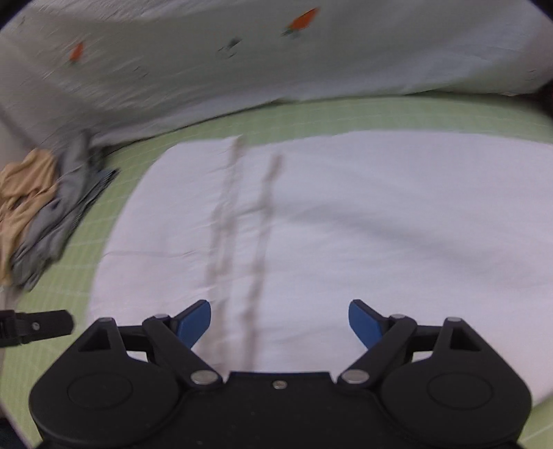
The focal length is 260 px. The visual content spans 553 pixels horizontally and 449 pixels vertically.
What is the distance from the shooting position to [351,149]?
0.266 meters

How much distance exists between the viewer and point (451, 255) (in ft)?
0.571

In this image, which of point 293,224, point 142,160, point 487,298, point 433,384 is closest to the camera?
point 433,384

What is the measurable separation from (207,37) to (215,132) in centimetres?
17.9

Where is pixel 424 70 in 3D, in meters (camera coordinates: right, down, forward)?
(0.237, -0.285, 0.313)

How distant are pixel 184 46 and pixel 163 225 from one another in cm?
34.0

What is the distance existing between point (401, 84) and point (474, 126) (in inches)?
5.70

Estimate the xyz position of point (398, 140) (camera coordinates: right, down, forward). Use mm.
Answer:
(129, -112, 251)

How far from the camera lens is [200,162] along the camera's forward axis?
0.291 meters

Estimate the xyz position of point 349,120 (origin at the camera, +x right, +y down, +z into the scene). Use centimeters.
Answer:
(9.9, -17.7, 34.2)

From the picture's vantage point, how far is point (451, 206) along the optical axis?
7.49 inches

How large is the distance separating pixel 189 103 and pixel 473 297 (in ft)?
1.814

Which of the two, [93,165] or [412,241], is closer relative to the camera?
[412,241]

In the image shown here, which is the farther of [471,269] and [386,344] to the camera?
[471,269]

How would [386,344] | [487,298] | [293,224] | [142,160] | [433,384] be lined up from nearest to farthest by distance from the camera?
[433,384] → [386,344] → [487,298] → [293,224] → [142,160]

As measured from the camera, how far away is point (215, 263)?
0.731 ft

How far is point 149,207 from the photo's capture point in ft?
0.859

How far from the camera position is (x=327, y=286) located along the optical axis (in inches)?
7.72

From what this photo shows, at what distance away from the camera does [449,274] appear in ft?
0.554

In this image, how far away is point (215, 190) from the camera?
0.266 m

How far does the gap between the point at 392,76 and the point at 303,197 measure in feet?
1.013

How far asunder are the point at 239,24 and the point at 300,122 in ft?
0.662

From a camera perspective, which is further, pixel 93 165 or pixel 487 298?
pixel 93 165
